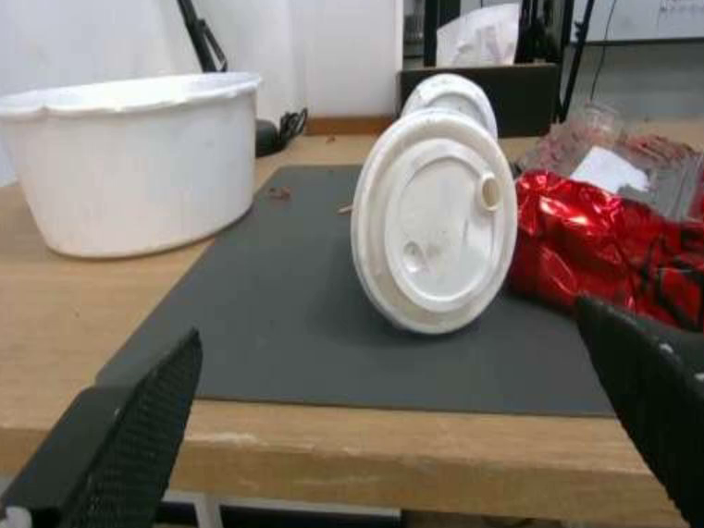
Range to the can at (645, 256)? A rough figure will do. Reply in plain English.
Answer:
About 9 inches.
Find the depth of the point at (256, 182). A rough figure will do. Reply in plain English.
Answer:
Estimated at 21 inches.
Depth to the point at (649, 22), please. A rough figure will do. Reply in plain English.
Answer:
I'd say 94 inches.
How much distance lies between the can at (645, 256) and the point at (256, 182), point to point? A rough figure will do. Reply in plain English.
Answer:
16 inches
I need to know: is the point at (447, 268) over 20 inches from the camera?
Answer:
Nope
